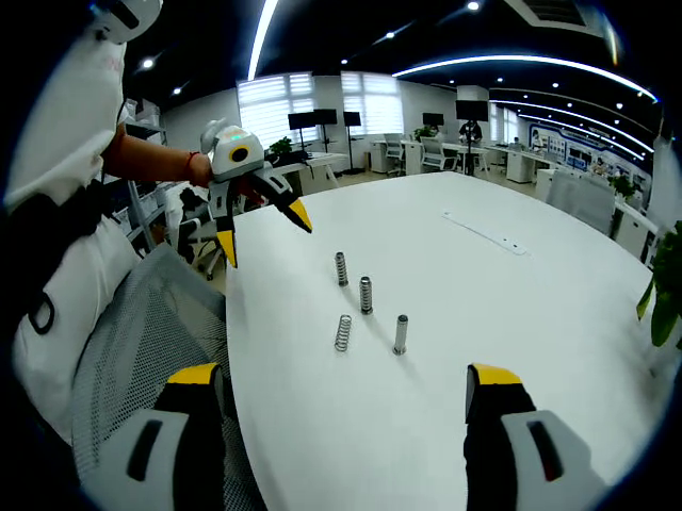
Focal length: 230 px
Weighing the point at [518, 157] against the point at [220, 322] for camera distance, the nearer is the point at [220, 322].
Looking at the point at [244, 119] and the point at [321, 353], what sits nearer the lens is the point at [321, 353].
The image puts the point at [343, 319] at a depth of 0.309 m.
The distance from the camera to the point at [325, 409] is 0.203 m.
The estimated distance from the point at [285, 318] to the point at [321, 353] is 0.090 m.
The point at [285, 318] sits 0.327 m from the camera.
